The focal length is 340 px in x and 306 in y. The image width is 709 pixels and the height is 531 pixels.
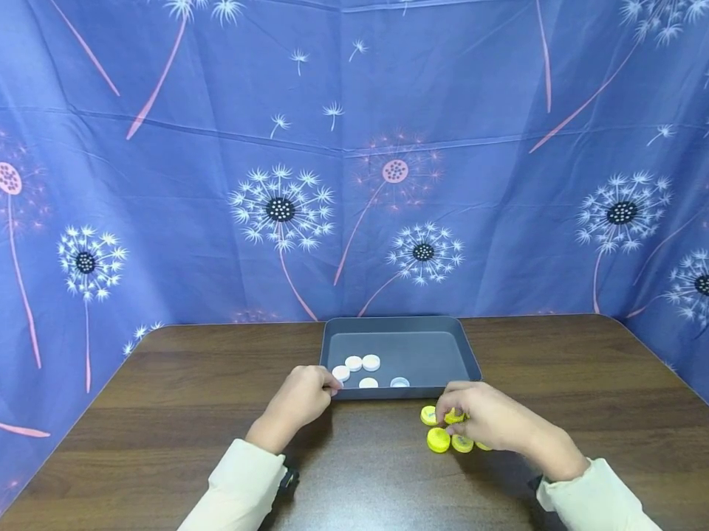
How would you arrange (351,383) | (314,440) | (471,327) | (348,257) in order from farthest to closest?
(471,327) > (348,257) > (351,383) > (314,440)

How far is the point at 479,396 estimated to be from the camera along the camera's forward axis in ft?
1.366

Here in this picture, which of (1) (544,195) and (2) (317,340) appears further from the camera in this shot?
(2) (317,340)

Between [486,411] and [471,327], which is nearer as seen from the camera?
[486,411]

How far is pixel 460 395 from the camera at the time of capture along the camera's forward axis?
0.434m

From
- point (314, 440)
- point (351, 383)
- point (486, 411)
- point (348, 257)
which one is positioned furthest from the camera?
point (348, 257)

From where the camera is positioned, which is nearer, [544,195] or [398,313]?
[544,195]

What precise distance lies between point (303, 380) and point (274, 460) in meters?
0.108

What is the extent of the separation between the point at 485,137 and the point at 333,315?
0.475 meters

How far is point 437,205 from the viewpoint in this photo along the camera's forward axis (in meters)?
0.603

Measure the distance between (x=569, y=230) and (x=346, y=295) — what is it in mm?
463

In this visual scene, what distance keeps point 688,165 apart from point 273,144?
0.720 m

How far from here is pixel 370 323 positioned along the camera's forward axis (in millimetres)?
728

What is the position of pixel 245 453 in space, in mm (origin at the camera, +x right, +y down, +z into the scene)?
(-123, 237, 393)

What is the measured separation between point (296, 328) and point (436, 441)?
36.4 centimetres

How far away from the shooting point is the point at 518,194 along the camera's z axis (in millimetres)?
595

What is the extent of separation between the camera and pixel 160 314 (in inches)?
29.44

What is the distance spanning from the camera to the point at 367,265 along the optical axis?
674mm

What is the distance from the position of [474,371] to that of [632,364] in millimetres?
300

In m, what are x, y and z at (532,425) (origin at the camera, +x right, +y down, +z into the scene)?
(0.199, 0.199, 0.376)

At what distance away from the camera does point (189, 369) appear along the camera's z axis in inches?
25.51

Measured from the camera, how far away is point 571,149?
557 millimetres

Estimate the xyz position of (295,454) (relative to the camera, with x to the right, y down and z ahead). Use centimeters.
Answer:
(-8.4, 30.1, 49.4)
